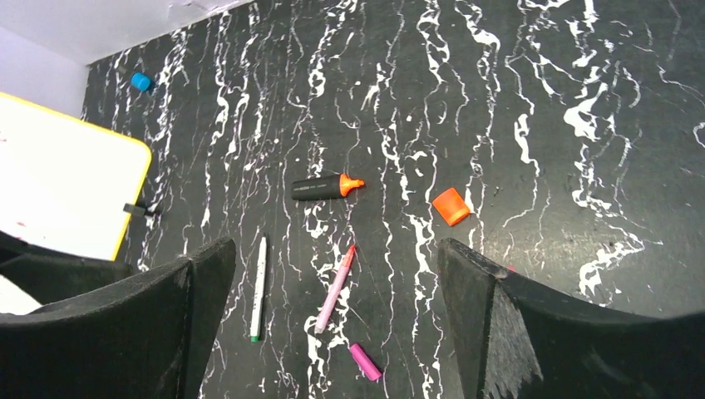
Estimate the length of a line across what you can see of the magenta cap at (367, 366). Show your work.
Real size: about 4.3 cm
Edge pixels: (351, 345), (378, 379)
Size in pixels = sqrt((378 - 351)^2 + (379 - 345)^2) = 43 px
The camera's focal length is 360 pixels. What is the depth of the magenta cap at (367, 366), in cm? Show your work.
Depth = focal length * real size / size in pixels = 360 * 4.3 / 43 = 36.0 cm
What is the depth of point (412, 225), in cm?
39.3
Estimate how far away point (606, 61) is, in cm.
34.5
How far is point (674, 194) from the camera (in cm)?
30.2
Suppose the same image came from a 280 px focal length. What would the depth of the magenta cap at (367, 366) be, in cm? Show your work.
Depth = focal length * real size / size in pixels = 280 * 4.3 / 43 = 28.0 cm
